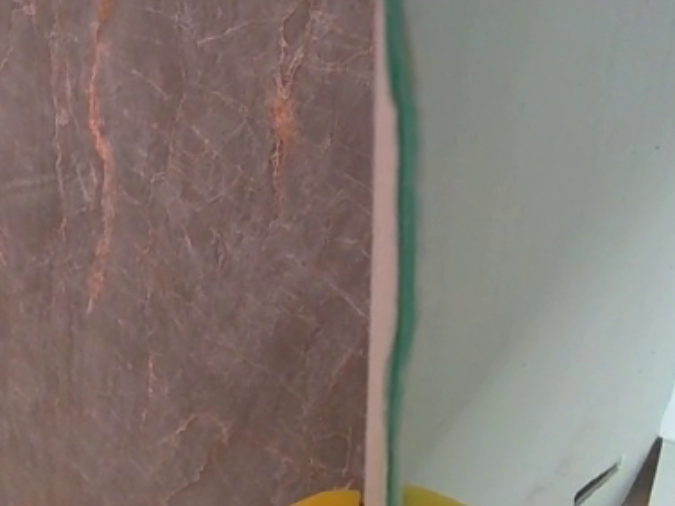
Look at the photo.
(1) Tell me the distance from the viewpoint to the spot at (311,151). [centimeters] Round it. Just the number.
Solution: 24
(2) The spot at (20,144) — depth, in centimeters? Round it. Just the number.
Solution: 36
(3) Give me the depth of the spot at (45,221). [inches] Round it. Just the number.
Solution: 14
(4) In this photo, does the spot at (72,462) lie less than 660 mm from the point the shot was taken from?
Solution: Yes.
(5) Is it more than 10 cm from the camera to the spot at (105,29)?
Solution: Yes.
